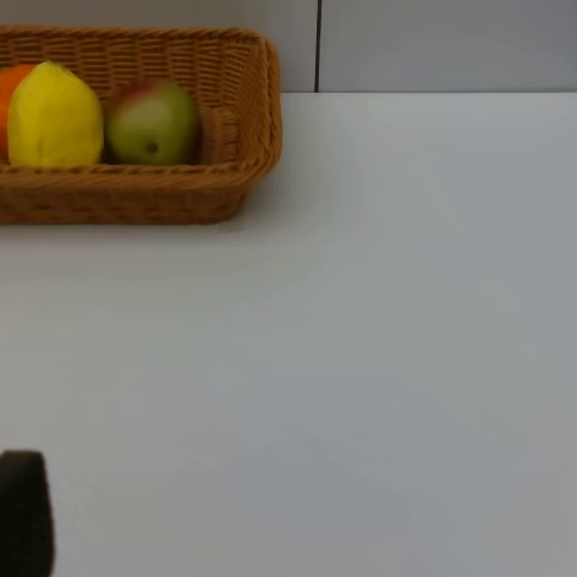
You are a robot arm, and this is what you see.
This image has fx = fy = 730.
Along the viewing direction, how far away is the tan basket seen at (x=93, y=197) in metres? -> 0.520
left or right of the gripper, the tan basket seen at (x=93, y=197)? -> left
